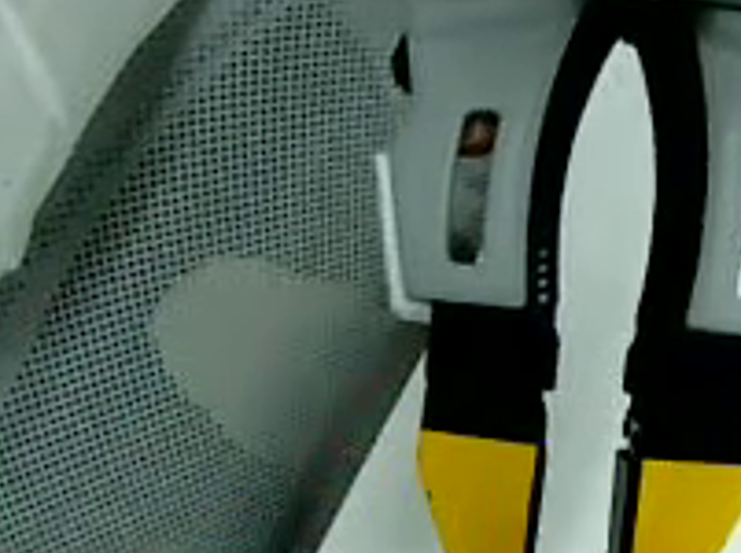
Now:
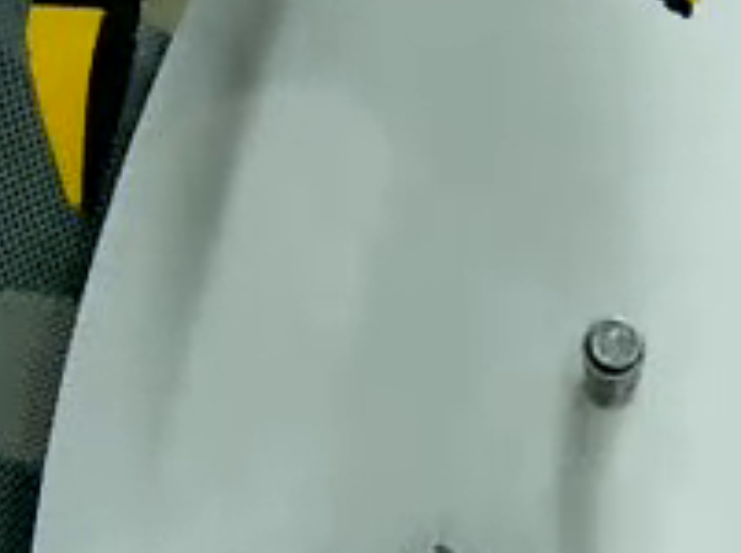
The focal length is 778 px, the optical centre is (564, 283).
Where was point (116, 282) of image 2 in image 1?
hidden
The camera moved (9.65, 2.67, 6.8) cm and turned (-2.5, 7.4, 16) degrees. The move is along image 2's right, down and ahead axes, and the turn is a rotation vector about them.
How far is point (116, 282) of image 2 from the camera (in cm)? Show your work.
In image 1: hidden, so can't triangulate
Depth by eye ≈ 26.6 cm
